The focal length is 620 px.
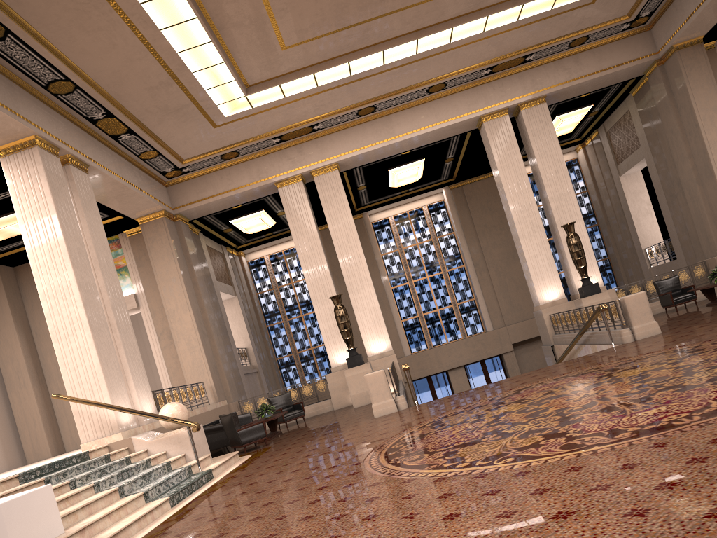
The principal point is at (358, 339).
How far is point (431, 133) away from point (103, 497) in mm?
12828

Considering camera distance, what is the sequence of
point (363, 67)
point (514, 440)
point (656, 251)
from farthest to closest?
point (656, 251) → point (363, 67) → point (514, 440)

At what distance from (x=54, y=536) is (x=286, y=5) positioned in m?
9.33

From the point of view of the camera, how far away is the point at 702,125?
15.4m

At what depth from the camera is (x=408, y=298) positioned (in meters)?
23.9

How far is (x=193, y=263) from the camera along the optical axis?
17025 mm

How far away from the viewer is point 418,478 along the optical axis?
207 inches

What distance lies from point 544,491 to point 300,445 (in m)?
6.96

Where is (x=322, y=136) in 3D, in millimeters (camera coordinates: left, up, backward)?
(967, 5459, -16549)

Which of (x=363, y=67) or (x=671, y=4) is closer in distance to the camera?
(x=363, y=67)

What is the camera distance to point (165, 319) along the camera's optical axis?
55.6 feet

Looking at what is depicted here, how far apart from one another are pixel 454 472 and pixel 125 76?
9972 mm

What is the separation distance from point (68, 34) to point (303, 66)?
16.3 ft

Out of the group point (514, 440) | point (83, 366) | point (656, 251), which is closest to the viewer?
point (514, 440)

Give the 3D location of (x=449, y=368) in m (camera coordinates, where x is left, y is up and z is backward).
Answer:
(-3.34, -1.07, -22.73)

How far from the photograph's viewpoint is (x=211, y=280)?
1885cm

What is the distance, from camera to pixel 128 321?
474 inches

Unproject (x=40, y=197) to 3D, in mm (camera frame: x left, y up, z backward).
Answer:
(5411, 2430, -10512)

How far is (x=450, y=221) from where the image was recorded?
937 inches

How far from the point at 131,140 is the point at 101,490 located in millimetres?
8778

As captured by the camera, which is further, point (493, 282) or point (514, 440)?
point (493, 282)

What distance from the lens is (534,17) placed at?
1387cm
